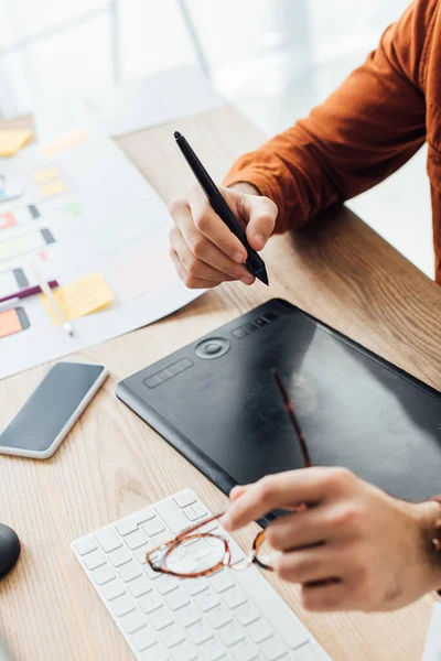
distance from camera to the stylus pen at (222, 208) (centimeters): 94.9
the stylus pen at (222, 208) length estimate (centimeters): 14.9
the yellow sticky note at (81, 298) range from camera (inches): 41.2
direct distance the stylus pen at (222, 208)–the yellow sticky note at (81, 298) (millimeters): 179
